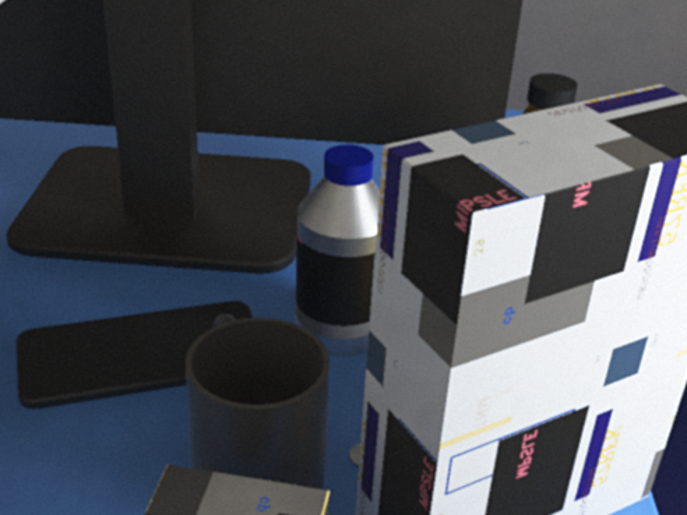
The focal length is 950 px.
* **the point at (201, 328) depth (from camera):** 24.7 inches.
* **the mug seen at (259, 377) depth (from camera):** 21.1 inches.
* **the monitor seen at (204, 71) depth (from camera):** 27.6 inches.
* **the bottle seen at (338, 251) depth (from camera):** 22.7 inches.
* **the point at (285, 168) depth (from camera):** 32.2 inches.
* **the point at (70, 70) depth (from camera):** 27.8 inches.
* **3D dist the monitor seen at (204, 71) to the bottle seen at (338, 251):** 8.1 inches.
